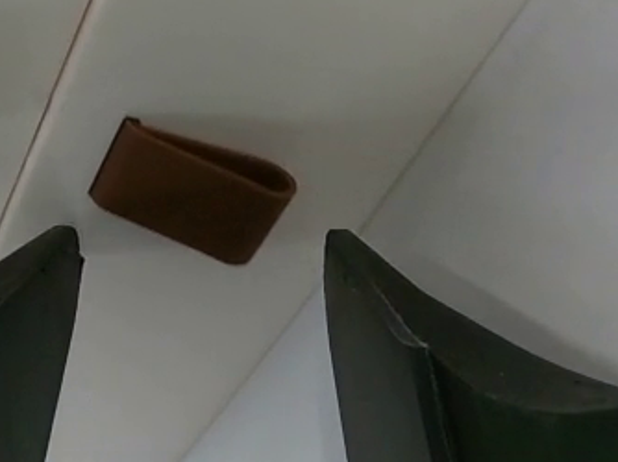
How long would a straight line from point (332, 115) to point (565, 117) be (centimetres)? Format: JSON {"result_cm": 4.3}
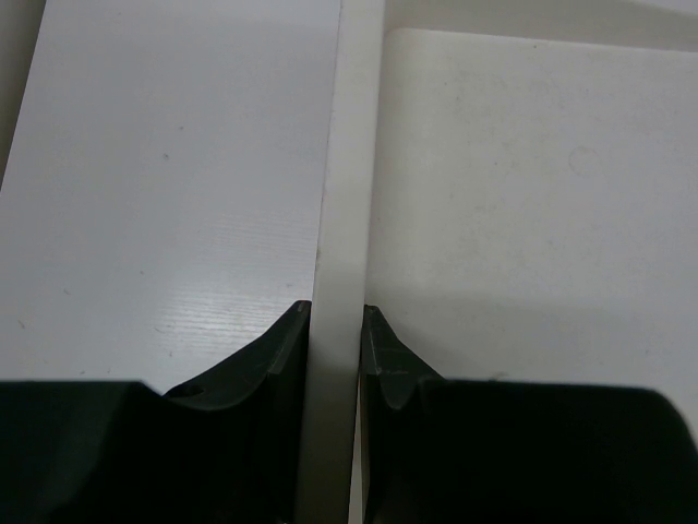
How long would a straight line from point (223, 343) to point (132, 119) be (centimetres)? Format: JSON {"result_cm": 24.2}
